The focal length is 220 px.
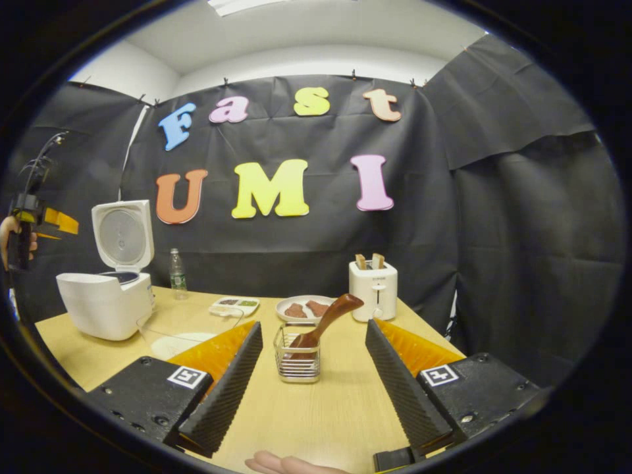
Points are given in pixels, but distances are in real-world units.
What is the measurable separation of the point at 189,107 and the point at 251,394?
152.6 cm

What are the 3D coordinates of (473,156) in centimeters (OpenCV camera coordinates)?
(73.3, -43.3, 70.8)

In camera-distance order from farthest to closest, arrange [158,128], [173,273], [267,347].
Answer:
[158,128] > [173,273] > [267,347]

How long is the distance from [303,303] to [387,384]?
0.65 metres

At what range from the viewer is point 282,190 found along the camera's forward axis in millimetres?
943

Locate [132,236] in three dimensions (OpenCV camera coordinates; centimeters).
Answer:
(-59.2, -0.7, 48.7)

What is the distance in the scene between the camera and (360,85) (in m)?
0.98

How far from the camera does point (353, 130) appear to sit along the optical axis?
948 mm

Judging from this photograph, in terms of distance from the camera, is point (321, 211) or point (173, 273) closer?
point (173, 273)

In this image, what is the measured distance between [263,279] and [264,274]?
3.0cm

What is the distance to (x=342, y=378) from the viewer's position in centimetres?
29.0

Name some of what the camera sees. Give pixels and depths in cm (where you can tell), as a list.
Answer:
- bottle [176, 270]: 68.0 cm
- wire chopstick holder [297, 362]
- white toaster [373, 289]: 52.8 cm
- wooden spoon [326, 319]: 29.2 cm
- white bowl [178, 343]
- cooker [105, 303]

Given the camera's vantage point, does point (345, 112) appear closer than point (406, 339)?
No

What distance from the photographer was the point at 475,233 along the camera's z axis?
0.76 meters

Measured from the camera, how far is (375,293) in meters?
0.53

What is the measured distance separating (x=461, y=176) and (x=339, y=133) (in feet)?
2.17

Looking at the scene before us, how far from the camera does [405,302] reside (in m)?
0.92

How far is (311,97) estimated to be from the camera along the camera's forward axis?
38.24 inches
